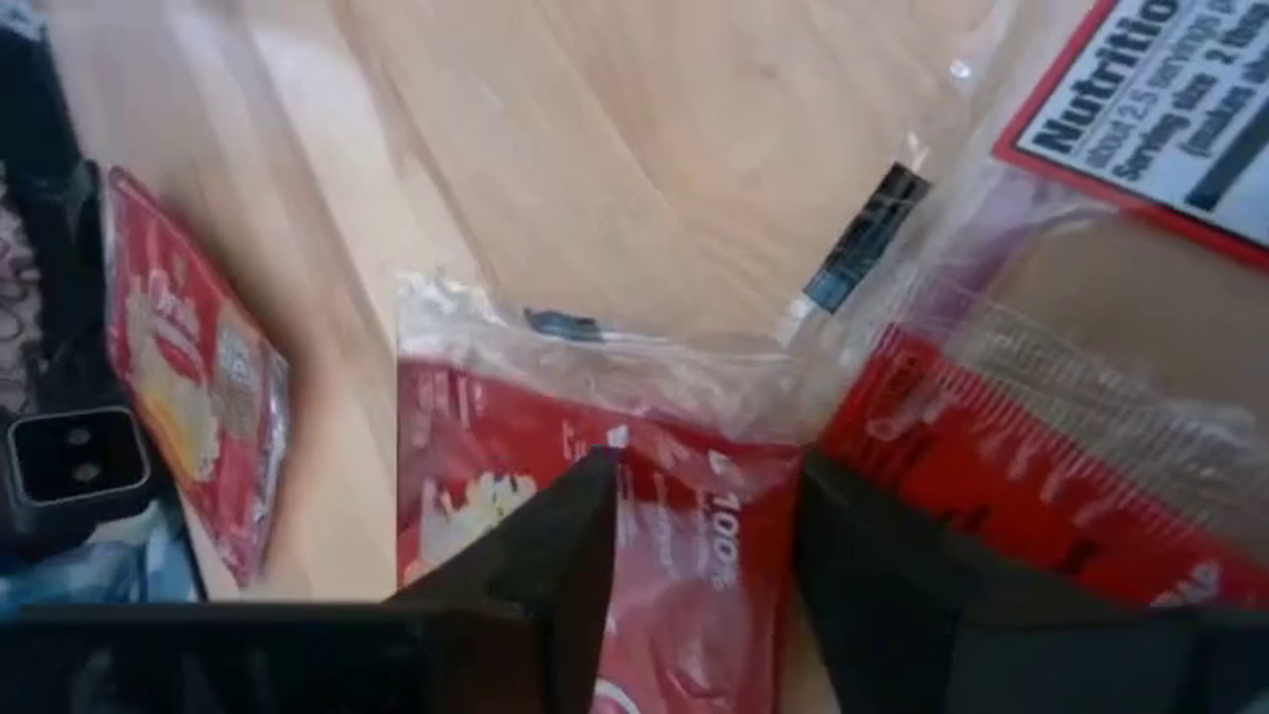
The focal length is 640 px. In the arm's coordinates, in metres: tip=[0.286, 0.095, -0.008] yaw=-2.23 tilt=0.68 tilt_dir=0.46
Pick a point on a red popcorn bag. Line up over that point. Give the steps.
Red popcorn bag: at (195, 359)
Spot straight below the gripper: (699, 469)
Offset right in the picture ≈ -0.187 m
Offset up in the picture ≈ 0.011 m
Picture right, in the arm's axes = (cos(yaw), sin(yaw)) = (cos(-2.23), sin(-2.23)) = (-0.612, -0.790)
Picture up, in the arm's axes = (-sin(yaw), cos(yaw)) = (0.790, -0.612)
Move = offset right × picture right + offset up × picture up = -0.187 × (-0.612, -0.790) + 0.011 × (0.790, -0.612) = (0.123, 0.141) m
Target = tip + move = (0.286, 0.095) + (0.123, 0.141) = (0.409, 0.236) m
Distance to move = √(0.123² + 0.141²) = 0.187 m
Lined up already (within 0.02 m)? 0.187 ≥ 0.02, so no
